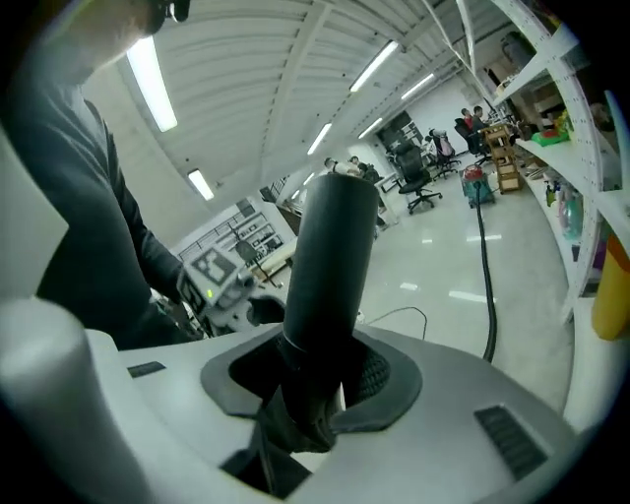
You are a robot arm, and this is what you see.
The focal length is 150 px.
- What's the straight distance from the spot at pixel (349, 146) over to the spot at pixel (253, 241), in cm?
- 515.8cm
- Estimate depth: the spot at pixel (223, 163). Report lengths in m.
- 2.643m
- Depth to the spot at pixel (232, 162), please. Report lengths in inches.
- 111.0in
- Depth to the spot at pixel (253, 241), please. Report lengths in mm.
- 4393mm
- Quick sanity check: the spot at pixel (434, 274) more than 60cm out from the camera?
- yes
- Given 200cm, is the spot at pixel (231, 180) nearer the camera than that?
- no
